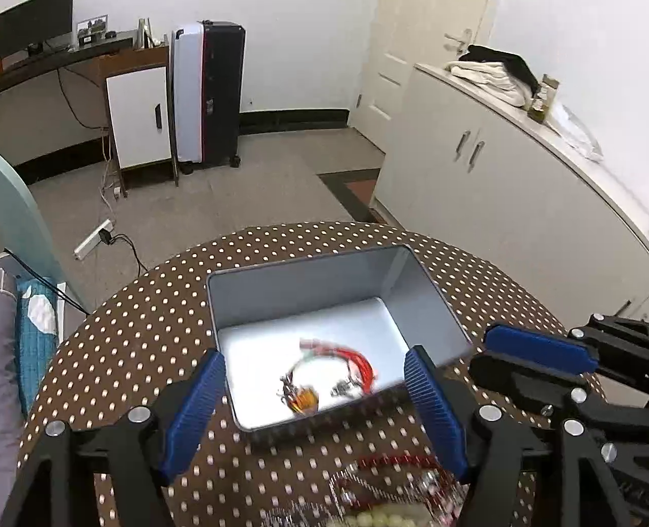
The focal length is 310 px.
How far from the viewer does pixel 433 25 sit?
4.362 feet

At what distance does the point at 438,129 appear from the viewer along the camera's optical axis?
41.30 inches

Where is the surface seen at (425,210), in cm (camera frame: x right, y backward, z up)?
(41.2, -122.8, 21.8)

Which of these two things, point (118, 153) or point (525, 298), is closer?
point (525, 298)

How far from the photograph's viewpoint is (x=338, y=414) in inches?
6.25

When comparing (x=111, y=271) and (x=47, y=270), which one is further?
(x=111, y=271)

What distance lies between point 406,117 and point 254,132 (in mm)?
1172

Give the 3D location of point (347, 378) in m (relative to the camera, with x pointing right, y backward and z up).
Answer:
(0.016, -0.211, -0.081)

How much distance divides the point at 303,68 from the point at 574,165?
181.5 centimetres

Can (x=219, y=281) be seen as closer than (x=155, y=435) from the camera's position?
No

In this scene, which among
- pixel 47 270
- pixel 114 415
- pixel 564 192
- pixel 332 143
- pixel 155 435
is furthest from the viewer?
pixel 332 143

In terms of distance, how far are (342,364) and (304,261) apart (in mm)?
81

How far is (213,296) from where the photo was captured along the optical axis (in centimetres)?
19.0

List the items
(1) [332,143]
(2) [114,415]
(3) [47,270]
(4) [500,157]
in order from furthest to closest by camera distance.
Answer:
(1) [332,143]
(4) [500,157]
(3) [47,270]
(2) [114,415]

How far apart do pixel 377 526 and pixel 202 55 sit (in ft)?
5.01

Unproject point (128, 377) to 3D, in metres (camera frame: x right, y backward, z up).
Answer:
(-0.138, -0.182, -0.080)

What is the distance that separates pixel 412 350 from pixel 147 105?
1419 mm

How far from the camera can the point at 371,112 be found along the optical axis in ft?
6.77

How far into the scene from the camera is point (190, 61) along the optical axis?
1.07 m

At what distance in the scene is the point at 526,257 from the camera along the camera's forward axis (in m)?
0.85

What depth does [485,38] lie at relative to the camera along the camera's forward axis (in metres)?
1.09

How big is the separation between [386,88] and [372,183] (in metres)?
0.73

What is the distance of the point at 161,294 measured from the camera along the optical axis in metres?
0.23
